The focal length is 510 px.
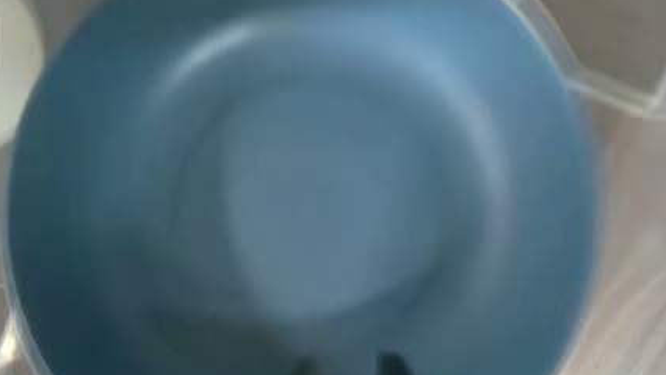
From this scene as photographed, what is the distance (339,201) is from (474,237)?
5.7cm

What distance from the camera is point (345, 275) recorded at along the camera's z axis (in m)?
0.213

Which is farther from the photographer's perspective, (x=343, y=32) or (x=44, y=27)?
(x=44, y=27)

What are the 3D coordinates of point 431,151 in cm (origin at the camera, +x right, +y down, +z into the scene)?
(4.0, -1.5, 20.6)

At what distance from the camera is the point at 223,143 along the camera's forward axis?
0.222 meters

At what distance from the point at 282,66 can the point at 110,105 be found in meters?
0.071

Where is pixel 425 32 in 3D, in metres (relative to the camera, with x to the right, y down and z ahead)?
(0.036, -0.060, 0.197)

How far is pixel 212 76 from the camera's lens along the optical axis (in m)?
0.216

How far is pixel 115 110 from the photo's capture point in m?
0.206

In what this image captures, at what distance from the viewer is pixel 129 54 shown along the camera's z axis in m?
0.201

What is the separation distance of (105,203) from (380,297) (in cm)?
11.7

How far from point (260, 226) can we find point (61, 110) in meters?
0.090

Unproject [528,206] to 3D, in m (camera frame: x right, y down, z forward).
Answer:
(0.073, 0.007, 0.187)

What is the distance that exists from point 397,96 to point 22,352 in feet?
0.851

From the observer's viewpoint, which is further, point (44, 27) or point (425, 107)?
point (44, 27)

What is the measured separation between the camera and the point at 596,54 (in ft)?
0.711

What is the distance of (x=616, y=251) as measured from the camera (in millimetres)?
218

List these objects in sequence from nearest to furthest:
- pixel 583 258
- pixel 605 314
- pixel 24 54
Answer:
pixel 583 258
pixel 605 314
pixel 24 54

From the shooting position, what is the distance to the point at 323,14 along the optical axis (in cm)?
20.4

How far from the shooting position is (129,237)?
206mm

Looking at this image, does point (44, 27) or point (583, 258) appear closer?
point (583, 258)

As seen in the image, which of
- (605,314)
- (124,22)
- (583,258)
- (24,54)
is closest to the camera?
(583,258)

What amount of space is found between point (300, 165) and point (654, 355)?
0.570 ft
